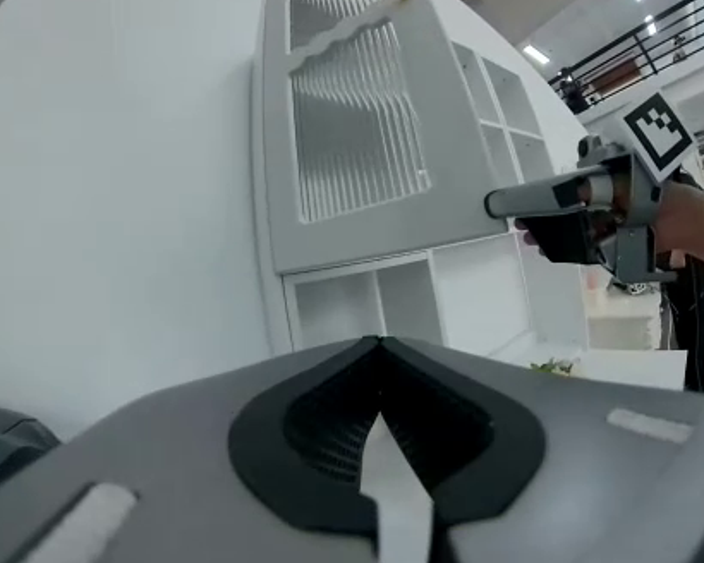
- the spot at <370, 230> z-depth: 10.9 in
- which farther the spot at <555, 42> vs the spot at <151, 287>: the spot at <555, 42>
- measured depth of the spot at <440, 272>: 30.8 in
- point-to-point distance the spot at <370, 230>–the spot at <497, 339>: 32.9 in
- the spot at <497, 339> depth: 34.7 in
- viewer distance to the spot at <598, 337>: 38.9 in
